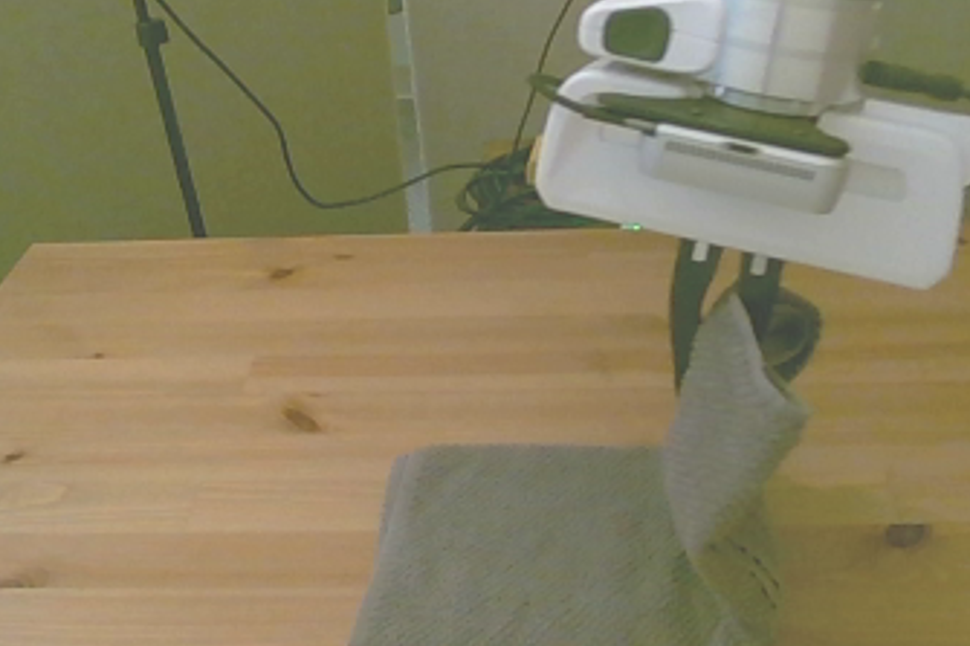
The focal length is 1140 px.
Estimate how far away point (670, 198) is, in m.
0.547
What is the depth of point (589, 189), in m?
0.557
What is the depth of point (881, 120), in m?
0.509
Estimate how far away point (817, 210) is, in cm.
53.0
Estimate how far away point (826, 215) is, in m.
0.530
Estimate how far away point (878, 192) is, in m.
0.521
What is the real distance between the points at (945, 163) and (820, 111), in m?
0.059
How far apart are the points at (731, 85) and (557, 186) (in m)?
0.104
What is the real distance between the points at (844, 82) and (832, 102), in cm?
1.0
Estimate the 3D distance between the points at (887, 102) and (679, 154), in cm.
9.6
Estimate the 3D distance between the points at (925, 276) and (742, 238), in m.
0.085
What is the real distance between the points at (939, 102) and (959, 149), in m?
0.024
